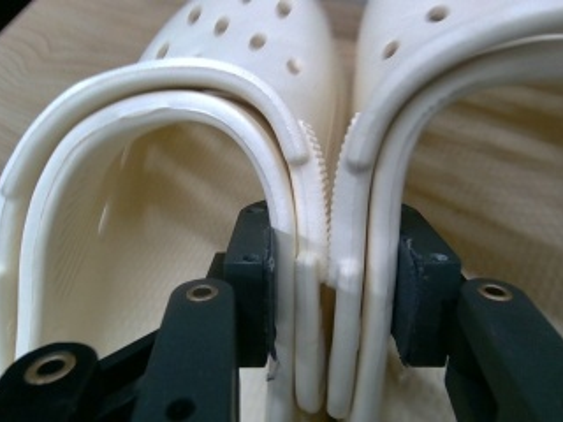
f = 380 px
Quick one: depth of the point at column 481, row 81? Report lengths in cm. 7.6 centimetres
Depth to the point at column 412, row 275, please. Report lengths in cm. 7.5 centimetres
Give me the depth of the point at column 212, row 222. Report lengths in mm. 196 millimetres
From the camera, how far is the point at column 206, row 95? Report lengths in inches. 3.5 inches
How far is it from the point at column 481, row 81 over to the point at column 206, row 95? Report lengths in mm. 60 millimetres
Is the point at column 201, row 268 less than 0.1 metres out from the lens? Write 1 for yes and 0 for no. 0
